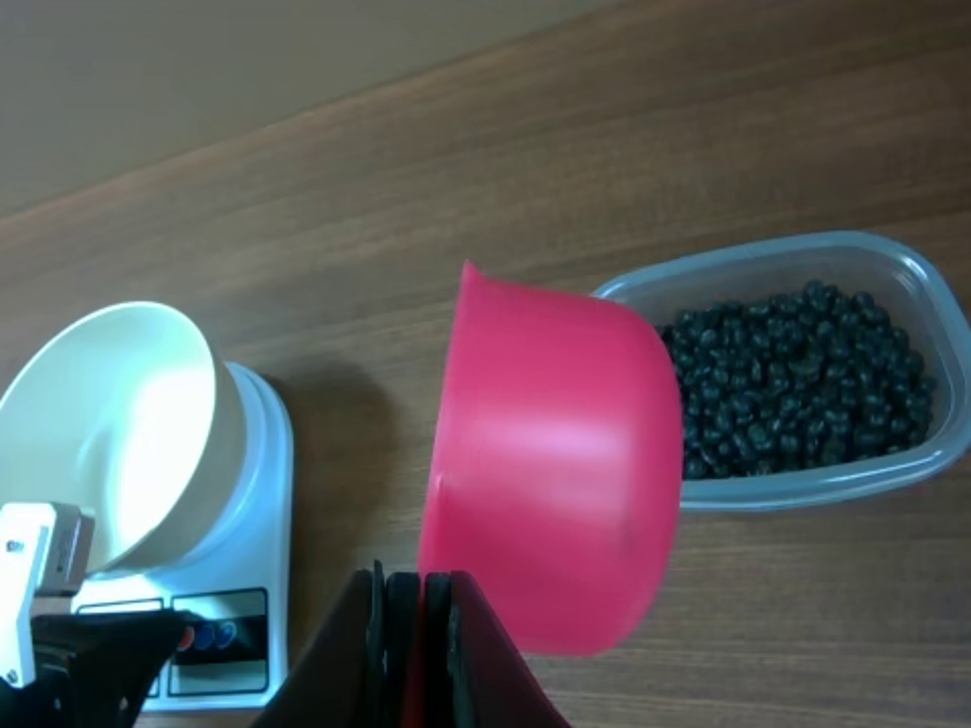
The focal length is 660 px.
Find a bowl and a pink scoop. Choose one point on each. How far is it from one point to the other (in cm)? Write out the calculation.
Bowl: pixel (98, 437), depth ≈ 43.6 cm
Pink scoop: pixel (553, 486), depth ≈ 11.1 cm
Difference across the image ≈ 23.6 cm
Depth difference = 43.6 - 11.1 = 32.5 cm
Straight-line distance = √(difference across the image² + depth difference²) = √(23.6² + 32.5²) = 40.2 cm
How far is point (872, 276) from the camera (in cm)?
29.8
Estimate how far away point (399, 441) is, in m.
0.412
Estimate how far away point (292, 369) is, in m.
0.466
